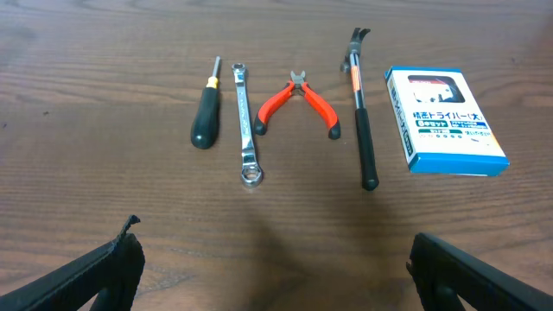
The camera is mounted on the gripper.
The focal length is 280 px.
Along the tool's pointing axis, how far past the tip is the wrench at [252, 173]? Roughly is fine.

Roughly 6 in.

Along the gripper's pointing direction, how far is the fingertip plane from the black handle at [369, 177]? Roughly is fine.

Roughly 5 in.

The blue-and-white box at [448, 138] within 6.2 in of the fingers' ends? True or false?

False.

